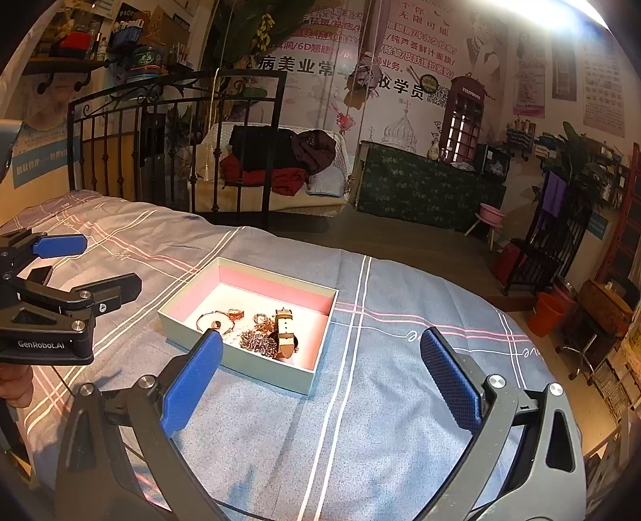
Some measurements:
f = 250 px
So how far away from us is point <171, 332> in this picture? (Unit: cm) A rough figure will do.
Maybe 26 cm.

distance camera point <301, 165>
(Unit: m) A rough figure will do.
I'd say 1.63 m.

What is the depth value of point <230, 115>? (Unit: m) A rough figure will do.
About 1.93 m from the camera.

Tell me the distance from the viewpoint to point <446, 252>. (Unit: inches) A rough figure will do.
The depth is 79 in.

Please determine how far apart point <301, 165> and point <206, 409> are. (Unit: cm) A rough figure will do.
I'd say 165 cm.

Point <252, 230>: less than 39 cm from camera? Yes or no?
no

